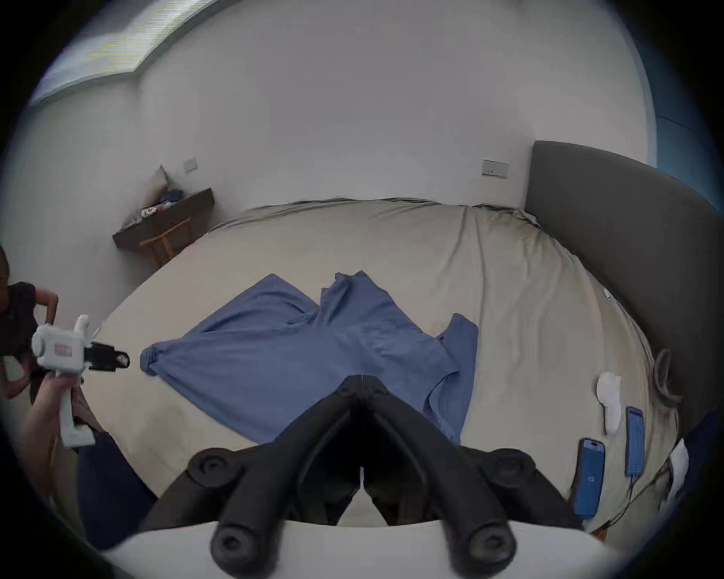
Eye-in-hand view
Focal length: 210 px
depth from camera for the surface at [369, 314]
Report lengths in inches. 18.7 in
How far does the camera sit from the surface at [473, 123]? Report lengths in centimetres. 87.1 cm
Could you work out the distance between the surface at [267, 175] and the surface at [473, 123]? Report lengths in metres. 1.327 m
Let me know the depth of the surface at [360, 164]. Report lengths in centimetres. 113.5 cm
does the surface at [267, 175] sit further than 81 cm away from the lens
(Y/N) Y
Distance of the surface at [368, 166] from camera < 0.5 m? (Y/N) N
